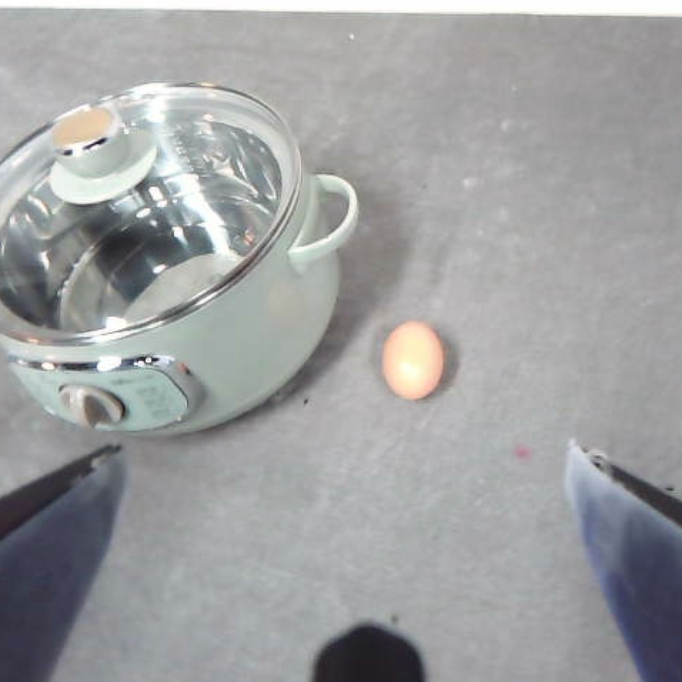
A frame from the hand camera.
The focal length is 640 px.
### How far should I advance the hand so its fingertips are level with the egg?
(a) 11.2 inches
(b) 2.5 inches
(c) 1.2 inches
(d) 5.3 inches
a

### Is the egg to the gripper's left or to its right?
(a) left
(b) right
b

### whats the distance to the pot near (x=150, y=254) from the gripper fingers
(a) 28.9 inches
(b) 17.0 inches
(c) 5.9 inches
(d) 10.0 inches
b

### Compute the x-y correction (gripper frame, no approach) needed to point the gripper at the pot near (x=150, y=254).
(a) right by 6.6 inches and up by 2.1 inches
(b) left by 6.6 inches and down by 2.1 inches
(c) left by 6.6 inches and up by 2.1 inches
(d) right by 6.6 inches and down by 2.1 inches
b

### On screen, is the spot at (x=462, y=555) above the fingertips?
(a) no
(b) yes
a

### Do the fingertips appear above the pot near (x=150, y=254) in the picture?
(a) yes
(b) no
b

